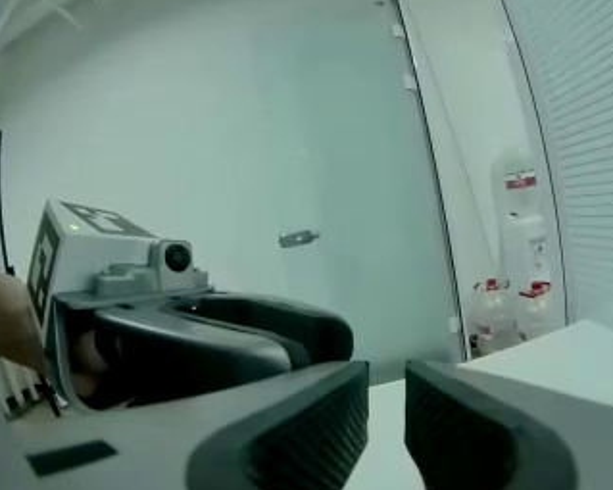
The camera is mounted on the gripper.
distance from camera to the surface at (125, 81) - 1.53 m.
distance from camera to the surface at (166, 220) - 1.51 m.
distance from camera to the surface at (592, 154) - 0.32 m.
